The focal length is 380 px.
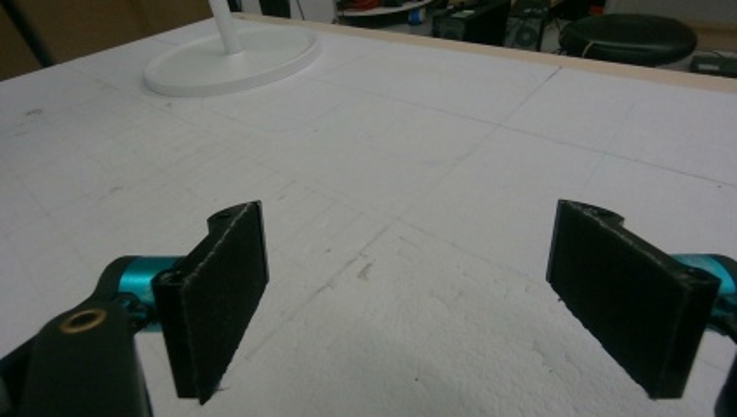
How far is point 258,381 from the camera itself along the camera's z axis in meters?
0.148

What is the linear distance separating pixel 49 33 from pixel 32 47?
7.6 cm

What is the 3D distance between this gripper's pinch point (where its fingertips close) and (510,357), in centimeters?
7.5

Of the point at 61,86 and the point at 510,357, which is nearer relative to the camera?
the point at 510,357

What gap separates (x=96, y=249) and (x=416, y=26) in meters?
2.573

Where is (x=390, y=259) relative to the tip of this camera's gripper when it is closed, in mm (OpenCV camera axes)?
(3, 17, 78)

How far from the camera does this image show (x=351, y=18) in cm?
242.5

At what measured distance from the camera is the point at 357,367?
148mm

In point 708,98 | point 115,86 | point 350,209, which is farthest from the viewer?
point 115,86

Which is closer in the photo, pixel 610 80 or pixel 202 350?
pixel 202 350

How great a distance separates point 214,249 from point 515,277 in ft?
0.466

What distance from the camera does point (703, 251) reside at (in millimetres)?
176

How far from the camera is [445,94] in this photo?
32.9 centimetres

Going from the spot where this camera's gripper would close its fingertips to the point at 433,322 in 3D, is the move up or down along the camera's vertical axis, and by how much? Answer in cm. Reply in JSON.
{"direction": "down", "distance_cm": 4.0}

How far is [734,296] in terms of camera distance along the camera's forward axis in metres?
0.068

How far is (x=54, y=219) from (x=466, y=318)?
10.34 inches

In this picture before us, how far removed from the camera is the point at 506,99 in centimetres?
31.1

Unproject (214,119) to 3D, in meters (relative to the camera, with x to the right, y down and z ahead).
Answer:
(-0.137, -0.081, 0.338)

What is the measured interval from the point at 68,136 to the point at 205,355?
37.7 centimetres

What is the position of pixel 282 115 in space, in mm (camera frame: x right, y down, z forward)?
(-73, -82, 328)

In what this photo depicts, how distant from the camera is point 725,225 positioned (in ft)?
0.609

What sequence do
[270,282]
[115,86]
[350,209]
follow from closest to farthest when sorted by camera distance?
[270,282]
[350,209]
[115,86]

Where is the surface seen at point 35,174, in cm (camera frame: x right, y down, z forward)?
(-25.9, -2.7, 29.3)

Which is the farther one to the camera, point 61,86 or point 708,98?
point 61,86

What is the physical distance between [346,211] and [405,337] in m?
0.089

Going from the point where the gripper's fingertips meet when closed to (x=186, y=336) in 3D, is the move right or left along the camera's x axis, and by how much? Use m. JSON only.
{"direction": "left", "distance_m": 0.040}

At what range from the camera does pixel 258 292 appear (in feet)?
0.318
